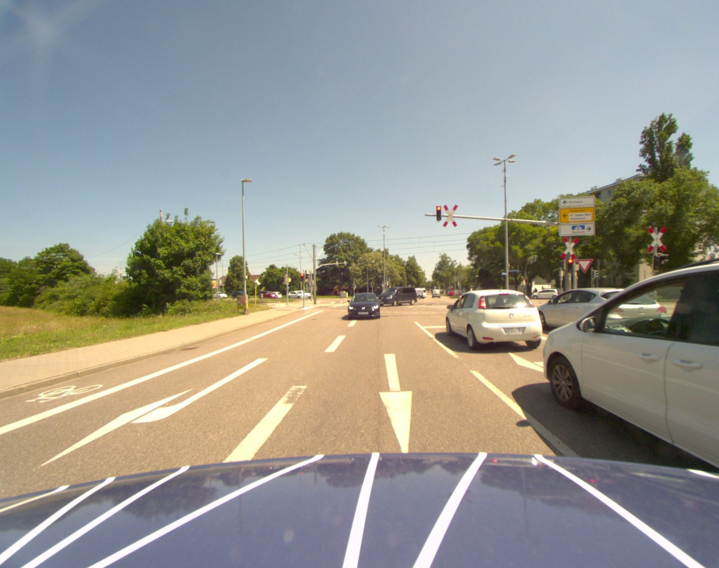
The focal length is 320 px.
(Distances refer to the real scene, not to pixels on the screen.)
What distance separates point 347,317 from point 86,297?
3923 centimetres

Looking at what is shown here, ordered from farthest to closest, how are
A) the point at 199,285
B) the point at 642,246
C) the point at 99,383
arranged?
the point at 642,246, the point at 199,285, the point at 99,383

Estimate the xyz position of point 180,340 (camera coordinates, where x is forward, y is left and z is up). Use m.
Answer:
(11.70, 6.39, -2.05)

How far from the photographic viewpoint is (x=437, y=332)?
38.7 ft

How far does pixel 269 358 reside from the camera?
8560mm

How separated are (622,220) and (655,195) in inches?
252

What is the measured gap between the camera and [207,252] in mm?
33694

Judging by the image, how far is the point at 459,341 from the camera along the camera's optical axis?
9.65 m

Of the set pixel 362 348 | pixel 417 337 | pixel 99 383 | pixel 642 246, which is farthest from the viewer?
pixel 642 246

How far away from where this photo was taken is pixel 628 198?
42.1 meters

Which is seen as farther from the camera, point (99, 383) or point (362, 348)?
point (362, 348)

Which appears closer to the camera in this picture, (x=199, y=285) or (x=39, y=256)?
(x=199, y=285)

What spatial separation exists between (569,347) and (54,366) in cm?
1075

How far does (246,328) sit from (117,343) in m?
4.94

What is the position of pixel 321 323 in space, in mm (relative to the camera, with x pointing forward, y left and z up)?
(16995, 2011, -2112)

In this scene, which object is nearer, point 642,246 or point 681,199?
point 681,199

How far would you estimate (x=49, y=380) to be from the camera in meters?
6.71

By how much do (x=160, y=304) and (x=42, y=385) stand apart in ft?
99.4

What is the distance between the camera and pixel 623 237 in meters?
38.9

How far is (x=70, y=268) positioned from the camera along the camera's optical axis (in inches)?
2373

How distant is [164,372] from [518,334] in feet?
26.8

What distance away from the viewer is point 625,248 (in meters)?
43.4

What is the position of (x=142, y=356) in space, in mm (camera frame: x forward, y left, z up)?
(9114, 6016, -2029)
